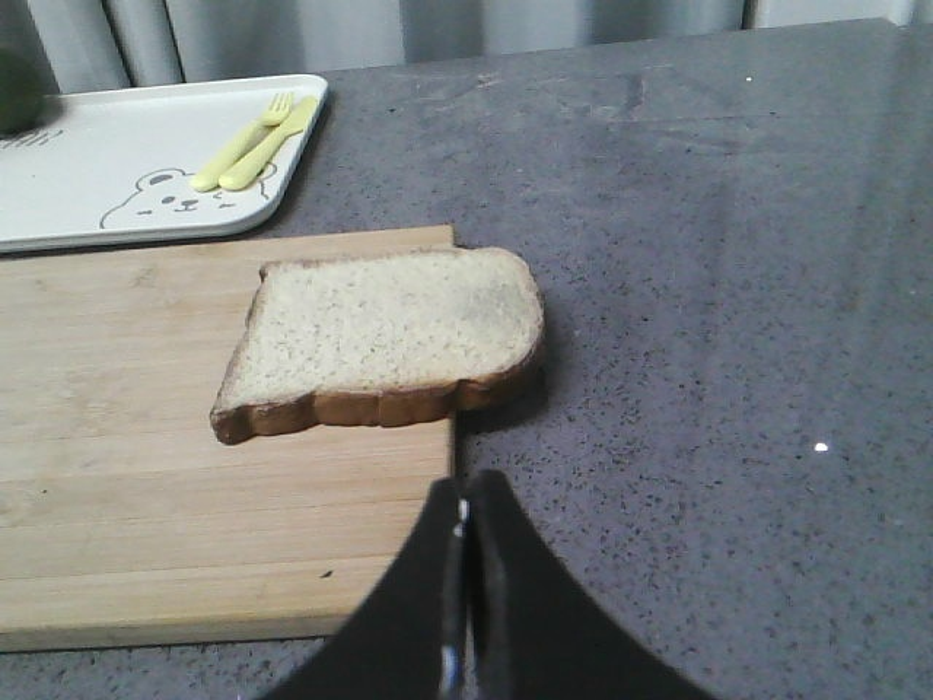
Edge to edge, the bread near [400, 339] spans 0.136m.
From where the picture was taken, the bread near [400, 339] is about 0.312m away.
